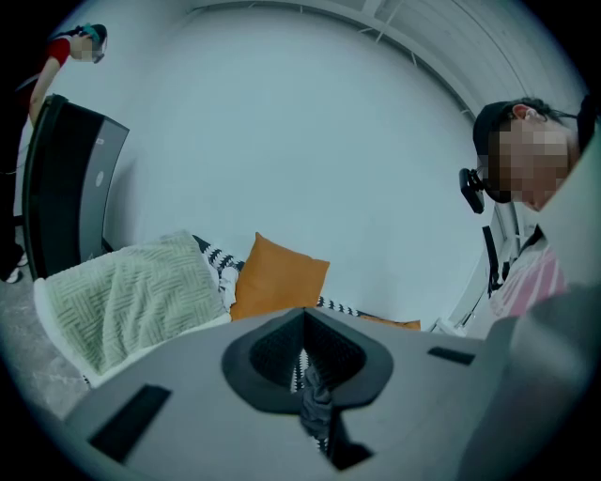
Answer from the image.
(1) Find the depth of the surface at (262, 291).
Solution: 52.0 cm.
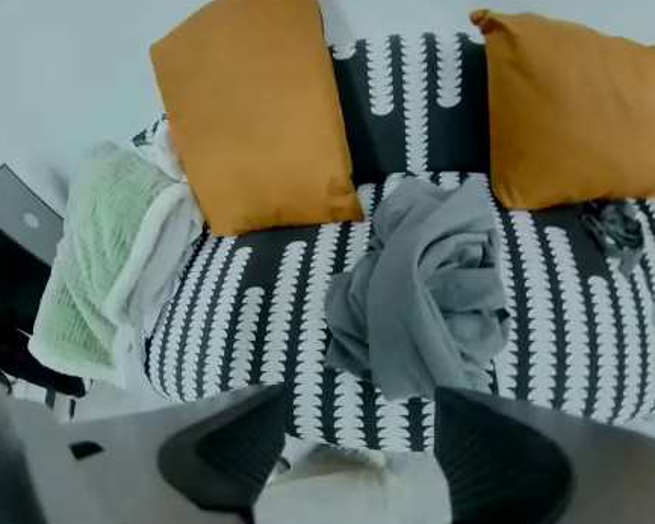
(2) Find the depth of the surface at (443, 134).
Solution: 39.8 cm.
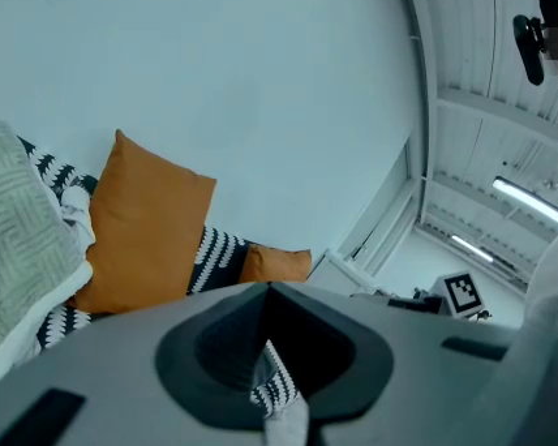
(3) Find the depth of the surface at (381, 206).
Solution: 284.4 cm.
